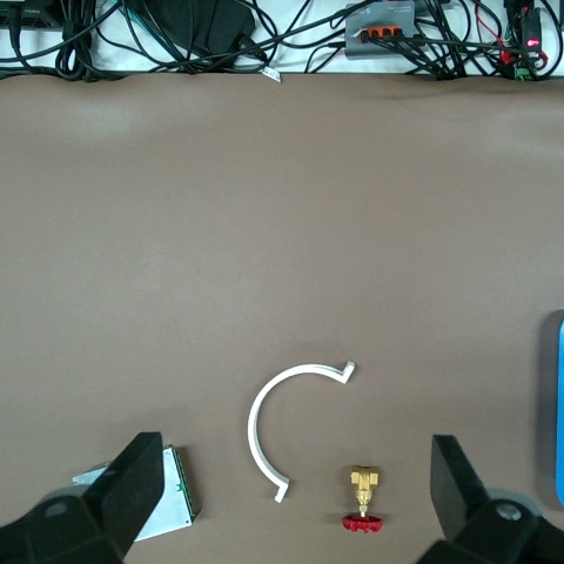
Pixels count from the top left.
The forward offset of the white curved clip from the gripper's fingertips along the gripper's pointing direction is 0.418 meters.
